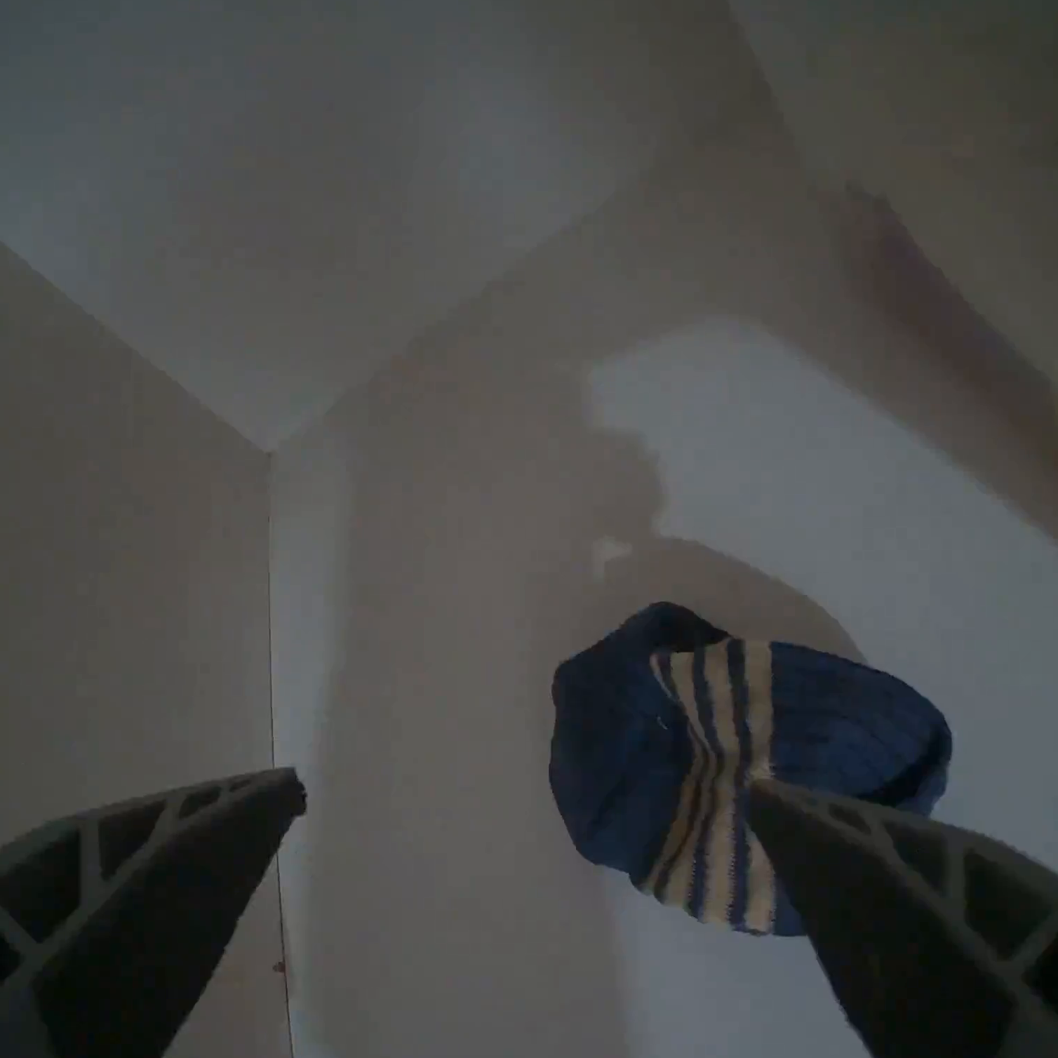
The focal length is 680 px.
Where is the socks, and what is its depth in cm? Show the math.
Pixel: (745, 725)
Edges: (692, 916), (777, 642)
Span in the image = √((777 - 692)² + (916 - 642)²) = 287 px
Real span ≈ 8.2 cm
Depth = focal length × real span / span in the image = 680 × 8.2 / 287 = 19.4 cm
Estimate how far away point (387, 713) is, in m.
0.349
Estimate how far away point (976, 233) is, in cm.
20.9
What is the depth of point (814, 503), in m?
0.268
